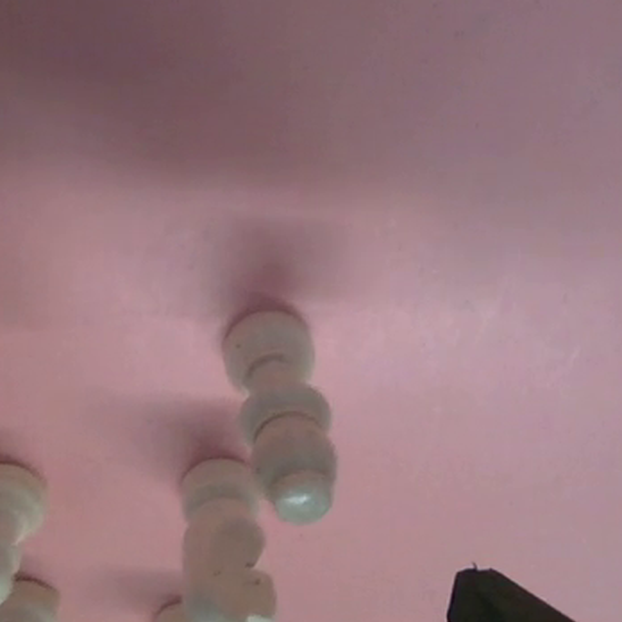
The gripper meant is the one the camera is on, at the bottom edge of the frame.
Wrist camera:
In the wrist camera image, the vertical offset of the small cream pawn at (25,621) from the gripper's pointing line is 4.8 cm down.
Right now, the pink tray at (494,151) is 8.4 cm from the gripper tips.
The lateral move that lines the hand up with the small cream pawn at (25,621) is 4.3 cm to the left.
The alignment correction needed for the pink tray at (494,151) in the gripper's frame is 4.5 cm to the right and 5.5 cm up.
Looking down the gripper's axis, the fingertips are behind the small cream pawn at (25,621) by 4.6 cm.
